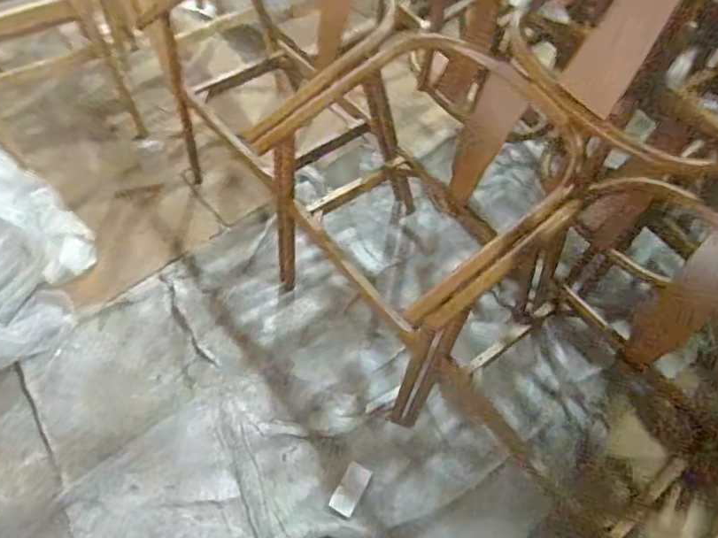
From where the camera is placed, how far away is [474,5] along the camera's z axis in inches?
63.38

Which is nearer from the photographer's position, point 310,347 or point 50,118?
point 310,347

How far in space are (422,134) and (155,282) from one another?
3.447ft

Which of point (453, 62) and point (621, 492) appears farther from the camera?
point (453, 62)

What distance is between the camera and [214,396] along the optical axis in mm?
1532

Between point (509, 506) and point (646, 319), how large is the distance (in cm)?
58.0

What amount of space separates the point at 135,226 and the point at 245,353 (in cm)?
63.1

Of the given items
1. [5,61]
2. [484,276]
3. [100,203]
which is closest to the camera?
[484,276]

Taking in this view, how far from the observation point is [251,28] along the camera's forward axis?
1.991 meters

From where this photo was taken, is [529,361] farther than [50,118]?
No

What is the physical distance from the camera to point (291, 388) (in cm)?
152.7

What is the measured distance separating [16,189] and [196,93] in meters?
0.590

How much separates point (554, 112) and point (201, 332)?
110.8 cm

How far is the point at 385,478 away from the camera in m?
1.387

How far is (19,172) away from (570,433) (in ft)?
5.593

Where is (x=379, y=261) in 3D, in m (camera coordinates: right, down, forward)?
(0.064, -0.024, 1.709)

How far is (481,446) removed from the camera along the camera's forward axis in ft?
4.662

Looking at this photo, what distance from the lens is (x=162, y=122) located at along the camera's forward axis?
6.567ft

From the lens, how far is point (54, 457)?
144.8 centimetres

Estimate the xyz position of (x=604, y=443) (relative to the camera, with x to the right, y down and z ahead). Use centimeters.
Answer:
(62.6, 44.5, 140.8)

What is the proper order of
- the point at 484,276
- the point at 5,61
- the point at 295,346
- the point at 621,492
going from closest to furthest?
the point at 484,276 < the point at 621,492 < the point at 295,346 < the point at 5,61

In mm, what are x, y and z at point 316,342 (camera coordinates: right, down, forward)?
(-121, 208, 1585)

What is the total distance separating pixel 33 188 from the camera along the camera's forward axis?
1679 mm
